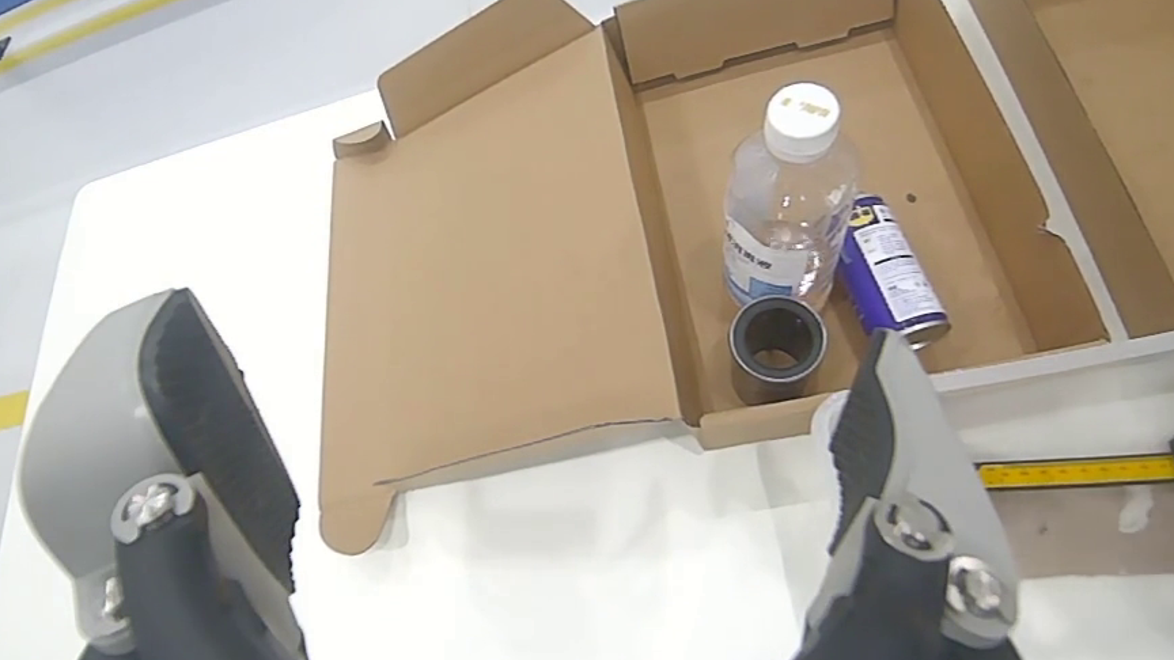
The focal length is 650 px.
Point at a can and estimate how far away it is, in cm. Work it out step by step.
Position in the image: (887, 287)
Opposite edges: (850, 294), (914, 259)
Size in the image = sqrt((914 - 850)**2 + (294 - 259)**2) = 73 px
Actual size ~ 4.1 cm
Depth = focal length * actual size / size in the image = 650 * 4.1 / 73 = 36.5 cm
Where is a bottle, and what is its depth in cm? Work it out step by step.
Position in the image: (798, 173)
Opposite edges: (730, 183), (849, 208)
Size in the image = sqrt((849 - 730)**2 + (208 - 183)**2) = 122 px
Actual size ~ 5.7 cm
Depth = focal length * actual size / size in the image = 650 * 5.7 / 122 = 30.4 cm
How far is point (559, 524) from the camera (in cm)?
41.3
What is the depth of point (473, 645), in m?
0.398
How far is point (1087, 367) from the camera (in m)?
0.285
